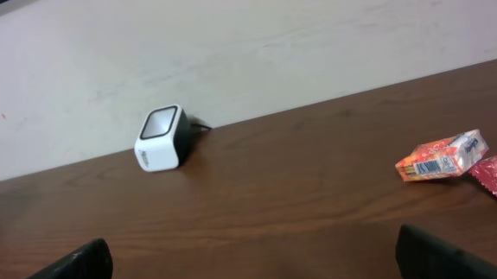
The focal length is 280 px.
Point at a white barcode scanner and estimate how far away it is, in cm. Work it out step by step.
Position in the image: (163, 142)
Edge pixels: (135, 146), (191, 132)
Apparent span = sqrt((191 - 135)^2 + (146 - 132)^2) = 58 px
Actual span: about 11.3 cm
Depth = focal length * actual span / apparent span = 280 * 11.3 / 58 = 54.6 cm
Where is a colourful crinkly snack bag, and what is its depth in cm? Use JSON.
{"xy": [443, 158], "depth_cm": 28.2}
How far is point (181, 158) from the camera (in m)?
0.53
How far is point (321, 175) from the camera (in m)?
0.39
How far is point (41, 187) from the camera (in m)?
0.65
